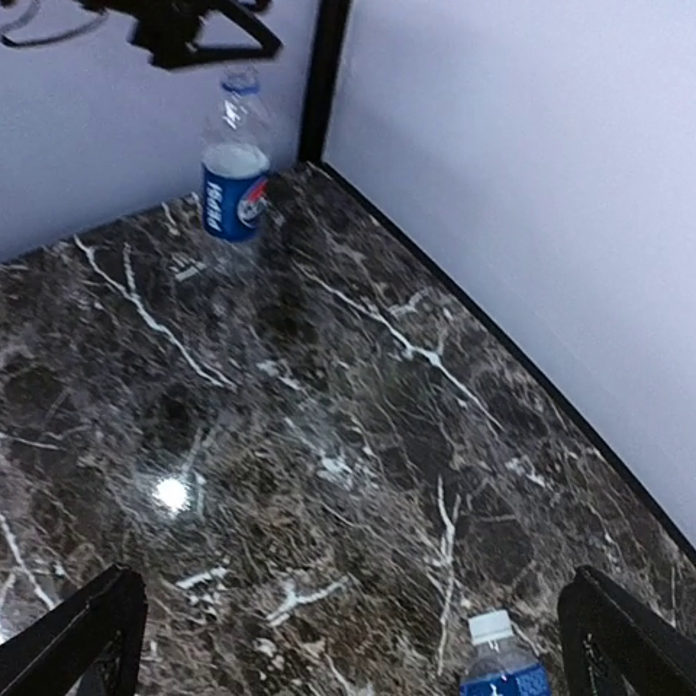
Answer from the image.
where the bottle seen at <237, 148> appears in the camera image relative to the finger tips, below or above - Above.
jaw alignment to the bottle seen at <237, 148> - Left 10.2 cm, then up 7.2 cm.
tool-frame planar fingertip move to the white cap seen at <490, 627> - Right 9.8 cm, then down 22.7 cm.
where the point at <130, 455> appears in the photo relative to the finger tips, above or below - Above.
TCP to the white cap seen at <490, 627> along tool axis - 13.2 cm.
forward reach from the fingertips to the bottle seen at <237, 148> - 37.1 cm.
